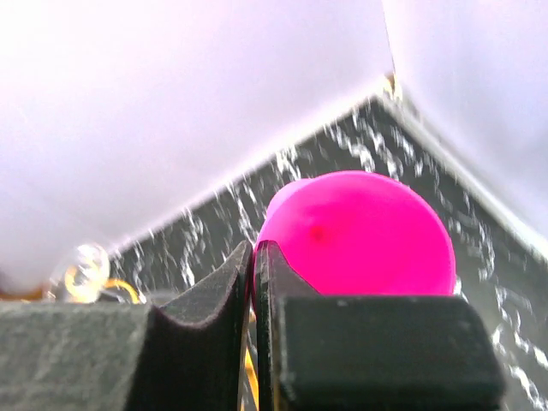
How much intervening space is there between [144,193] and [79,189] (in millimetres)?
132

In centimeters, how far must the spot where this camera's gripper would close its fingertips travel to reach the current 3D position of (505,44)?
38.8

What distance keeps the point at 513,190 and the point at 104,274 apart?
555 mm

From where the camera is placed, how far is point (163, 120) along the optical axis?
2.184ft

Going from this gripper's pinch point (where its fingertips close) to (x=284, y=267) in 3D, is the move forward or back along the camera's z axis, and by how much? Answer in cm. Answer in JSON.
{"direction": "back", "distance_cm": 4.2}

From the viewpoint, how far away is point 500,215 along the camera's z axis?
1.647ft

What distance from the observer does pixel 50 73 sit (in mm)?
551

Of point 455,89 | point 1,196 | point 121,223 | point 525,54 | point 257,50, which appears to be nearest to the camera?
point 525,54

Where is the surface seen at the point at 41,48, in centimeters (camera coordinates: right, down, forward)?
(-36.7, -25.2, 52.4)

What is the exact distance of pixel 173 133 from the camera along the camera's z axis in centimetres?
69.1

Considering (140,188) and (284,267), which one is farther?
(140,188)

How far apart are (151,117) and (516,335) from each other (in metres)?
0.683

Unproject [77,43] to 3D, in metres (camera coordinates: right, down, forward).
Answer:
(-0.316, -0.265, 0.534)

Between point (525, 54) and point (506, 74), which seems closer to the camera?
point (525, 54)

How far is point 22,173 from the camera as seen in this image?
0.654m

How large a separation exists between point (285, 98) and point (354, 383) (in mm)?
726

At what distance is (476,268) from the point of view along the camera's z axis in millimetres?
478

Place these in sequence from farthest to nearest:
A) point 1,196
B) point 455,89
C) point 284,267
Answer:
point 1,196, point 455,89, point 284,267

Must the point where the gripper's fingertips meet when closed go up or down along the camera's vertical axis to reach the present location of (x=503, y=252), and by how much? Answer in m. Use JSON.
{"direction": "down", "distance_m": 0.045}

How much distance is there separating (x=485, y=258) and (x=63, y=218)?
0.829 metres

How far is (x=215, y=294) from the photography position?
0.084 meters

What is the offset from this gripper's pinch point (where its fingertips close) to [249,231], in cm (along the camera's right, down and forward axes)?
(-4.3, 3.0, 54.4)

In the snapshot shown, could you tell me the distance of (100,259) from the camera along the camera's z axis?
0.303m

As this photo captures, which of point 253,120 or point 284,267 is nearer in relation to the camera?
point 284,267

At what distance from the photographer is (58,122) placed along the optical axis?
60.9cm

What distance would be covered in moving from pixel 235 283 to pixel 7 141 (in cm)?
71.1

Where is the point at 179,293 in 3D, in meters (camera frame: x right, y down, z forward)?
(-0.196, 0.174, 0.690)
